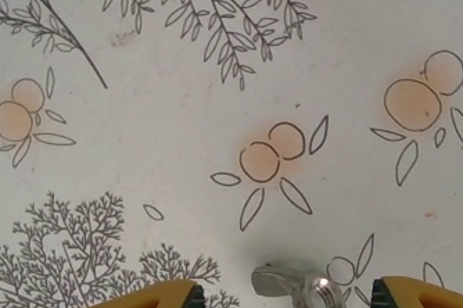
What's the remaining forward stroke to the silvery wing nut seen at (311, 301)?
0.023 metres.
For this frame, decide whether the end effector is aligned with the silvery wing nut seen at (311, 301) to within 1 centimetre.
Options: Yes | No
No
